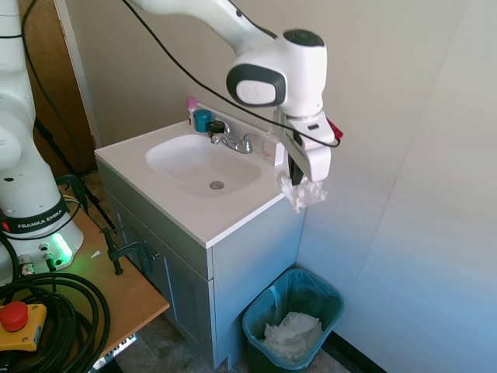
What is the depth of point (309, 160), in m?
0.587
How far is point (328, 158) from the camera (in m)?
0.595
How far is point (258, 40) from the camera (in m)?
0.602
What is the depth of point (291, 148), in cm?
67.2
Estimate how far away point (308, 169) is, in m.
0.615
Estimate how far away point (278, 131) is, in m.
0.722
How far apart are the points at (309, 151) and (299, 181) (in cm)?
17.0
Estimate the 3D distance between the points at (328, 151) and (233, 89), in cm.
21.5
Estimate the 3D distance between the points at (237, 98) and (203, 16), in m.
0.167
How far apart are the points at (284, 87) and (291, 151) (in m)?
0.174
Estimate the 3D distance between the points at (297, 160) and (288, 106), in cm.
13.2
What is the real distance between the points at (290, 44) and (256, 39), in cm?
12.6
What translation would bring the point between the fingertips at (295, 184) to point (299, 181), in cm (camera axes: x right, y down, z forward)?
0.7, -0.7, -1.8
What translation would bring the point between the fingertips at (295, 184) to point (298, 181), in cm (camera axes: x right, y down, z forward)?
0.5, -0.7, -1.9
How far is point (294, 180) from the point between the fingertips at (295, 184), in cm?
3.1
